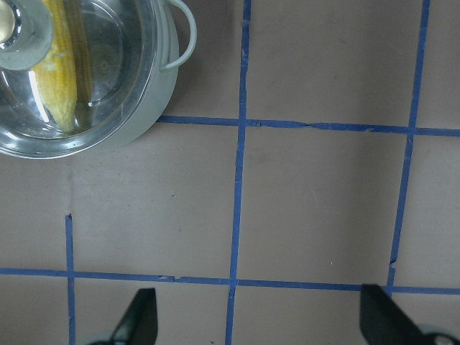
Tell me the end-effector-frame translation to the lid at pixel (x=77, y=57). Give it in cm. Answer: Left: 19.9 centimeters, up: 16.8 centimeters, forward: 26.2 centimeters
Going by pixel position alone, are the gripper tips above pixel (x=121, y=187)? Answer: No
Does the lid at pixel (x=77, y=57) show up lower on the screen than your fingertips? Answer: No
